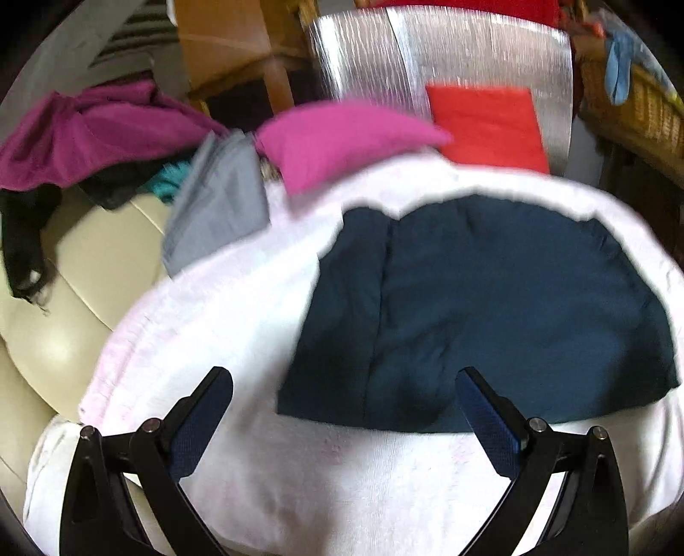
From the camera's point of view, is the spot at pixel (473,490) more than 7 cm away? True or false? True
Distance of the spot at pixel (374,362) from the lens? 20.0 cm
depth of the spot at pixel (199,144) 55.1 cm
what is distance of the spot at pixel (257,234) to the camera 53.9 cm
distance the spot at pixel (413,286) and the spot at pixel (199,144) 67.7 cm
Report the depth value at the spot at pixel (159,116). 43.9 cm
